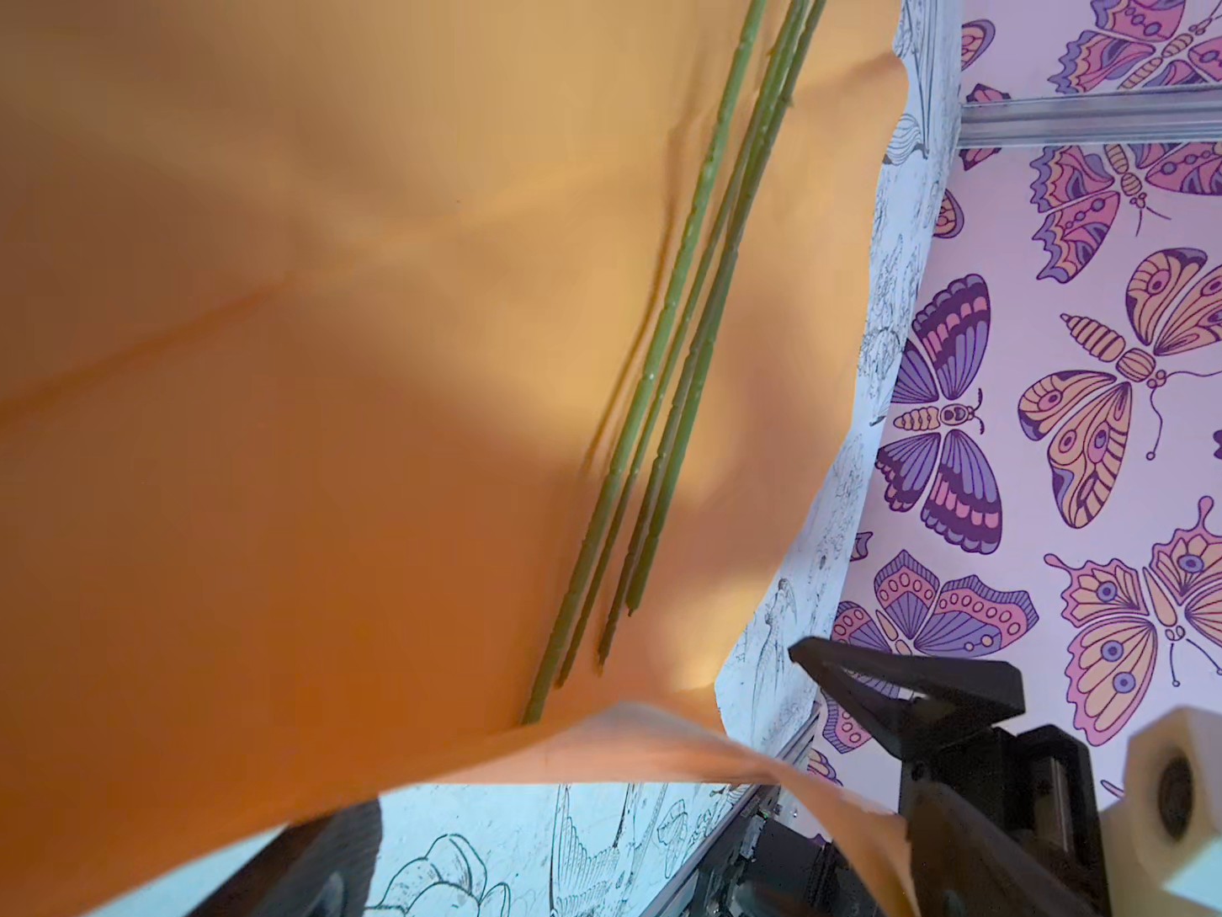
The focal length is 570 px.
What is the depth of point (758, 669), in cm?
44.1
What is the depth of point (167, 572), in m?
0.091
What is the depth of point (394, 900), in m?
0.156
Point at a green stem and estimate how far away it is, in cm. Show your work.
Location: (618, 475)
Edge pixels: (551, 688), (743, 83)
Size in pixels = √((743 − 551)² + (688 − 83)²) = 635 px
Real size ≈ 21.1 cm
Distance = focal length × real size ÷ size in pixels = 570 × 21.1 ÷ 635 = 18.9 cm
